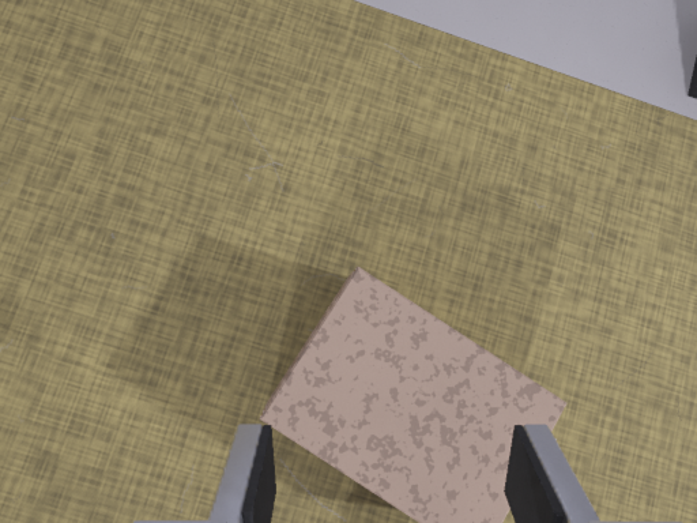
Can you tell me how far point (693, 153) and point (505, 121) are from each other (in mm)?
101

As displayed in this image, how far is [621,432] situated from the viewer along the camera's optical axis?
23.1 cm

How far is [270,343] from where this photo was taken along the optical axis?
221mm

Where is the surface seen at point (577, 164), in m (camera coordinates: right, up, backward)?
(0.116, 0.049, -0.246)

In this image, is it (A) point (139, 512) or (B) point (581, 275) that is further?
(B) point (581, 275)

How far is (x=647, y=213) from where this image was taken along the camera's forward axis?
246 millimetres

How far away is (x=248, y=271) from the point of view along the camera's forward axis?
0.225 meters

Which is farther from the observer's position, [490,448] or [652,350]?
[652,350]

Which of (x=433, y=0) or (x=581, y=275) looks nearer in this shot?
(x=581, y=275)

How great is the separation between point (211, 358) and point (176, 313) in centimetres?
2.6

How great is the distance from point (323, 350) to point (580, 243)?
0.475ft

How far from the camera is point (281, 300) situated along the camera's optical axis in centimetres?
22.4

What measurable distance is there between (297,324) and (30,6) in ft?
0.650

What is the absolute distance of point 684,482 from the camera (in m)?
0.230

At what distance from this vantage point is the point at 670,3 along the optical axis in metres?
1.229

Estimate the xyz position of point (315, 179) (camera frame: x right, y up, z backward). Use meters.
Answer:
(-0.016, 0.040, -0.233)

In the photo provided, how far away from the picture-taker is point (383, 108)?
0.789ft
